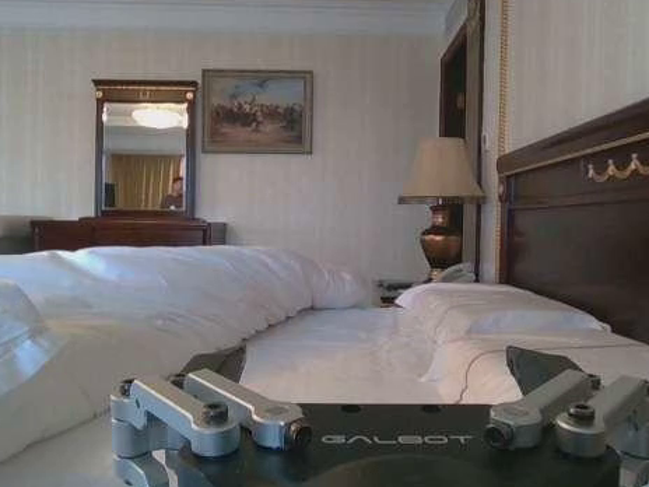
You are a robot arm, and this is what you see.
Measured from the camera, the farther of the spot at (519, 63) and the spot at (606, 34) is the spot at (519, 63).
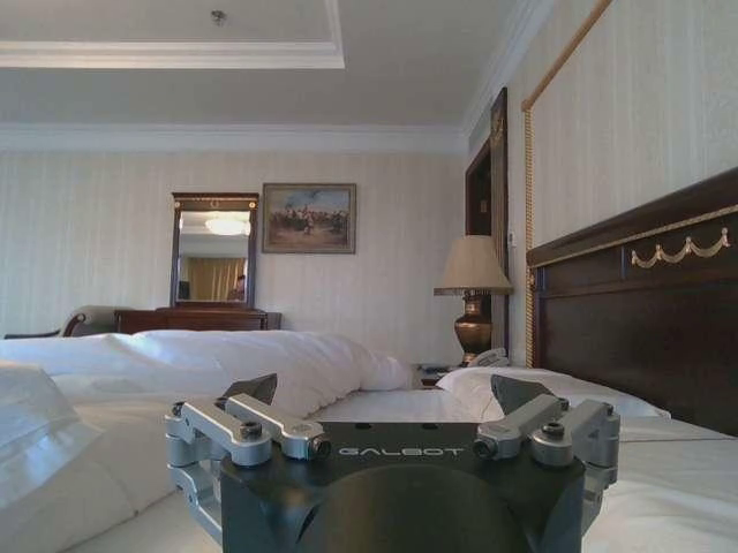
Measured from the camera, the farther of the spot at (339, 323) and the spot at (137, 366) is the spot at (339, 323).
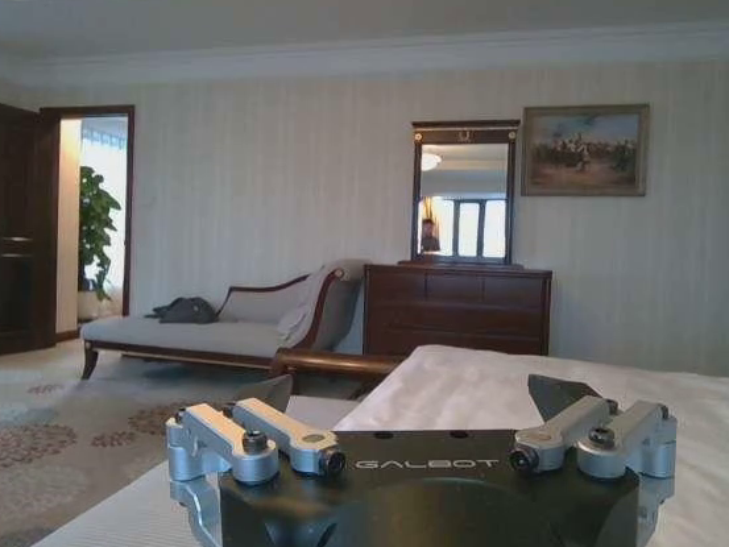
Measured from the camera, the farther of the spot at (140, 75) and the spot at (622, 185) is the spot at (140, 75).
